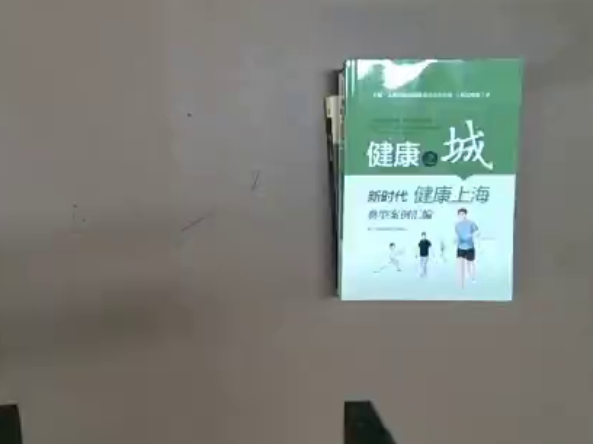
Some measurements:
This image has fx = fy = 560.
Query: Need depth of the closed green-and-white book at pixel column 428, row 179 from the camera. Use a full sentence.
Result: Measured from the camera, the closed green-and-white book at pixel column 428, row 179 is 557 millimetres away.
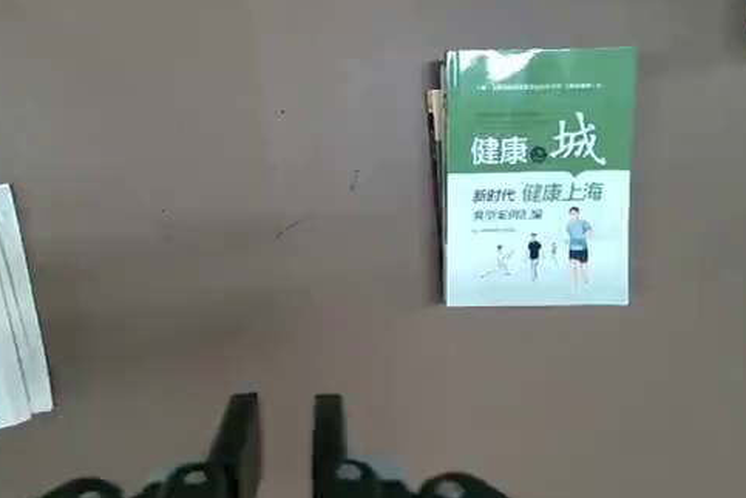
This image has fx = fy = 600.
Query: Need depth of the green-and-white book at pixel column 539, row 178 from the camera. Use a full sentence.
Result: Measured from the camera, the green-and-white book at pixel column 539, row 178 is 557 millimetres away.
